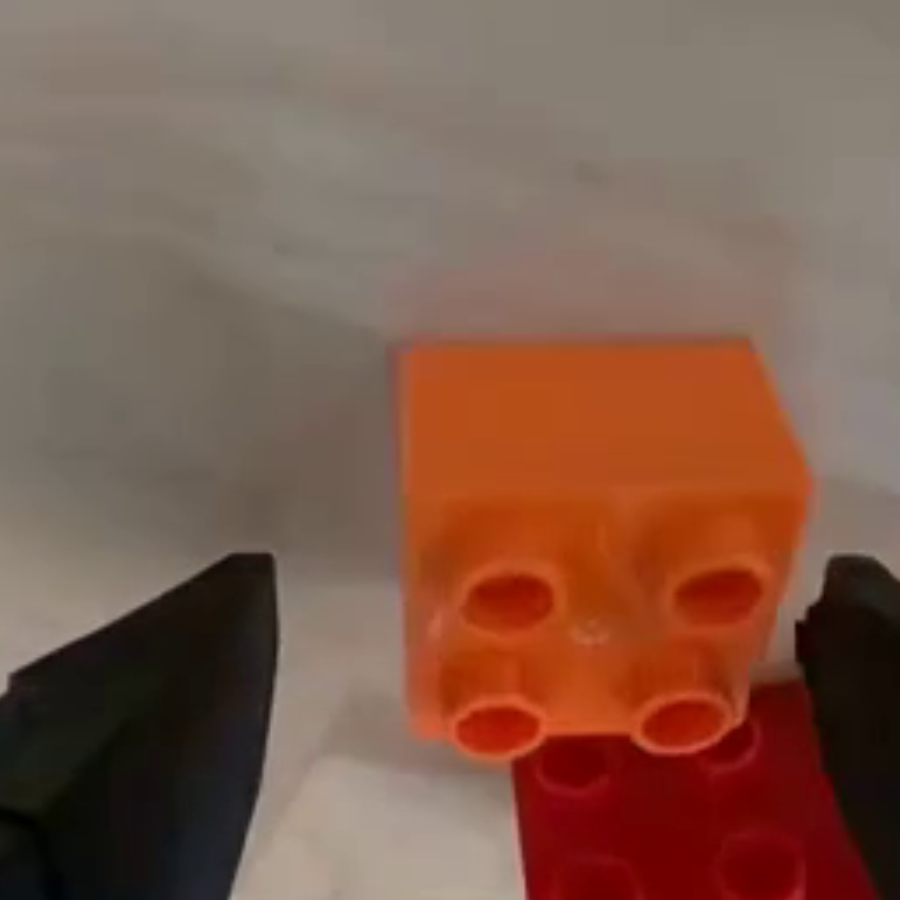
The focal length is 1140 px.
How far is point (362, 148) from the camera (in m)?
0.09
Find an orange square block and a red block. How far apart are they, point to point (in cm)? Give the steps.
Orange square block: at (607, 488), depth ≈ 8.6 cm
Red block: at (702, 898), depth ≈ 11.1 cm
Difference across the image ≈ 4.4 cm
Depth difference = 11.1 − 8.6 = 2.5 cm
Straight-line distance = √(difference across the image² + depth difference²) = √(4.4² + 2.5²) = 5.1 cm
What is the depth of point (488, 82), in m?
0.09
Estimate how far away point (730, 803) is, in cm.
11.5
